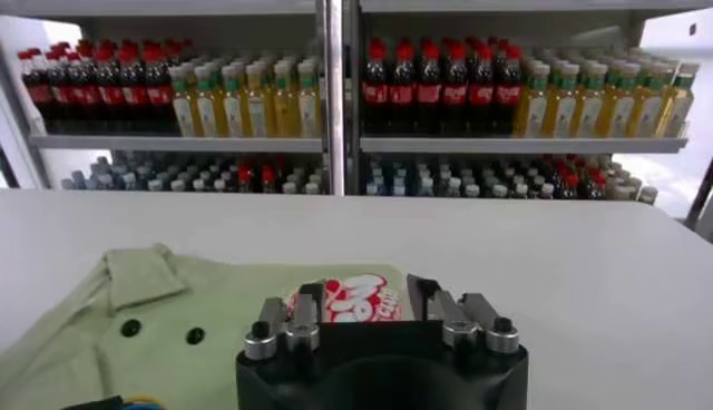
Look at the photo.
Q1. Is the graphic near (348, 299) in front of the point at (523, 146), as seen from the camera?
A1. yes

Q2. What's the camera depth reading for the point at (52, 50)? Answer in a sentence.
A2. The estimated depth of the point at (52, 50) from the camera is 40.9 inches.

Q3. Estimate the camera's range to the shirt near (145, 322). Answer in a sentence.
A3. The depth of the shirt near (145, 322) is 12.2 inches.

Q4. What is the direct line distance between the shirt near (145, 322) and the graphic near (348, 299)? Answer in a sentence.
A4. The distance from the shirt near (145, 322) to the graphic near (348, 299) is 6.9 inches.

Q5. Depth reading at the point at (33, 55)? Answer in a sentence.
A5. The z-distance from the camera to the point at (33, 55) is 40.9 inches.

